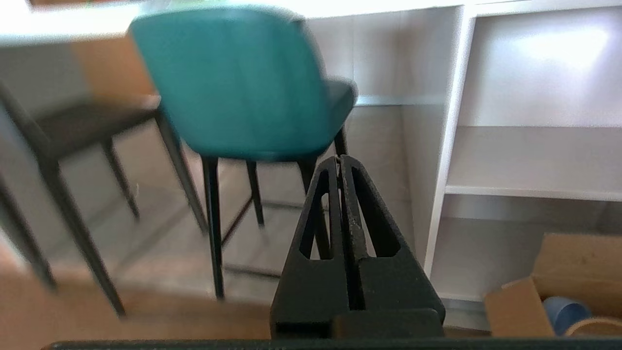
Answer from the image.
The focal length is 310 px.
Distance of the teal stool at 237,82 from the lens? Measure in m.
0.558 m.

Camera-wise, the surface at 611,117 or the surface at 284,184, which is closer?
The surface at 611,117.

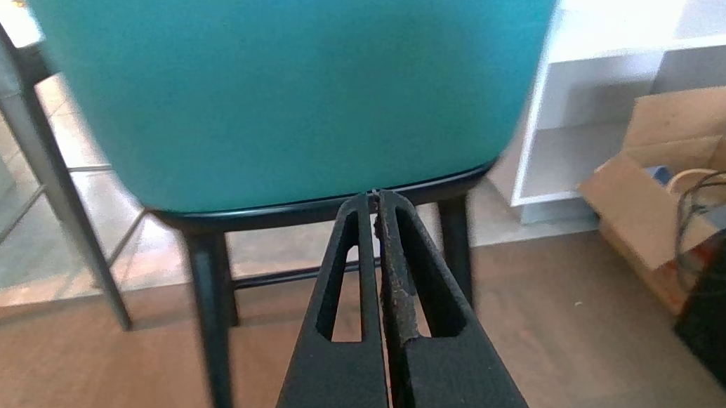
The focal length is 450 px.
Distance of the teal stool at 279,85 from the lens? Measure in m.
0.285 m.

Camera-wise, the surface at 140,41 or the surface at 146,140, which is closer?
The surface at 140,41.

